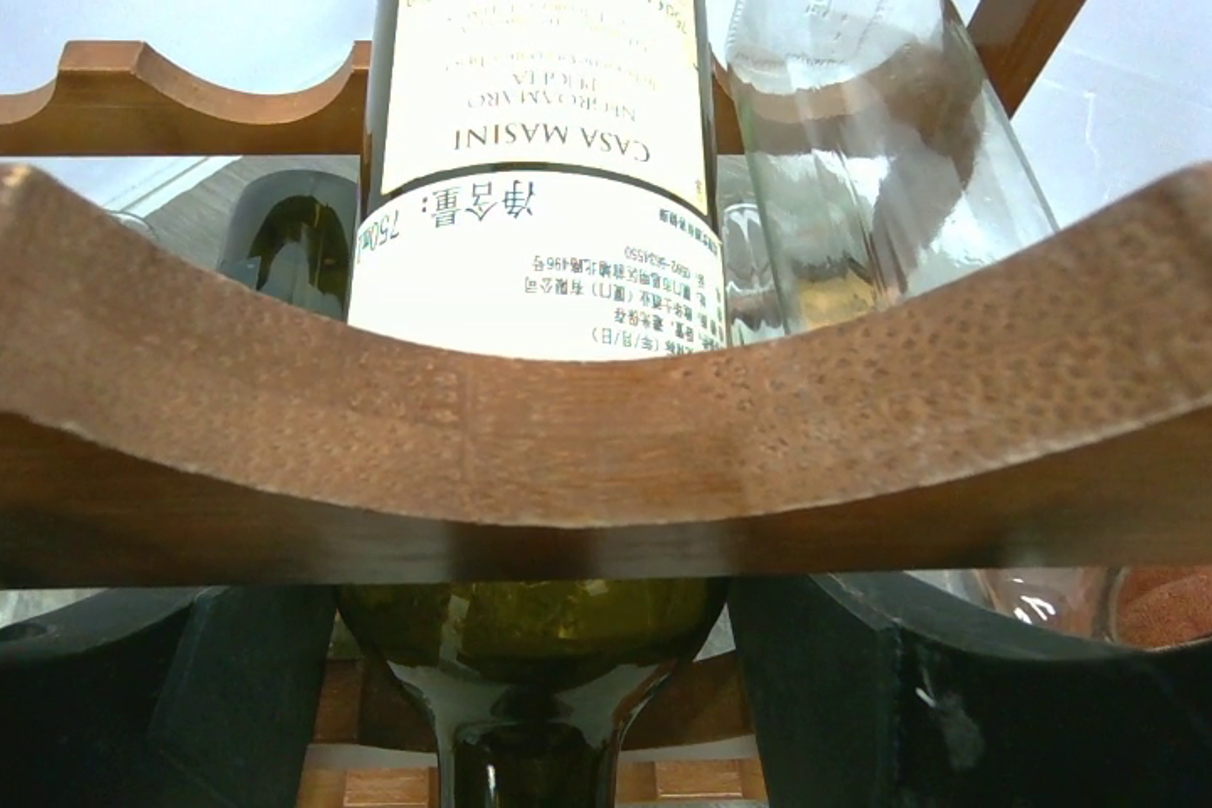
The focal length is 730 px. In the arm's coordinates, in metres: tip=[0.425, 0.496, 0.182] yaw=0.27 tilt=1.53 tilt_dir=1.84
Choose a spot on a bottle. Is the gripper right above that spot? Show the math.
Bottle: at (541, 244)
Where the gripper would land: (530, 501)
Gap right in the picture ≈ 0.000 m
Gap up in the picture ≈ 0.009 m
Picture right, in the arm's axes = (cos(yaw), sin(yaw)) = (cos(0.27), sin(0.27)) = (0.964, 0.267)
Picture up, in the arm's axes = (-sin(yaw), cos(yaw)) = (-0.267, 0.964)
Move = gap right × picture right + gap up × picture up = 0.000 × (0.964, 0.267) + 0.009 × (-0.267, 0.964) = (-0.002, 0.009) m
New position = tip + move = (0.425, 0.496) + (-0.002, 0.009) = (0.423, 0.505) m
Distance to move = √((-0.002)² + 0.009²) = 0.009 m
Lined up (within 0.02 m)? 0.009 < 0.02, so yes
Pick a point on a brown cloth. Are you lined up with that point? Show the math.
Brown cloth: at (1180, 601)
Where the gripper would land: (530, 501)
Gap right in the picture ≈ 0.233 m
Gap up in the picture ≈ 0.026 m, ignoring height (the point only appears below the landing spot because of the viewpoint)
Picture right, in the arm's axes = (cos(yaw), sin(yaw)) = (cos(0.27), sin(0.27)) = (0.964, 0.267)
Picture up, in the arm's axes = (-sin(yaw), cos(yaw)) = (-0.267, 0.964)
Move = gap right × picture right + gap up × picture up = 0.233 × (0.964, 0.267) + 0.026 × (-0.267, 0.964) = (0.218, 0.087) m
New position = tip + move = (0.425, 0.496) + (0.218, 0.087) = (0.643, 0.583) m
Distance to move = √(0.218² + 0.087²) = 0.235 m
Lined up (within 0.02 m)? 0.235 ≥ 0.02, so no
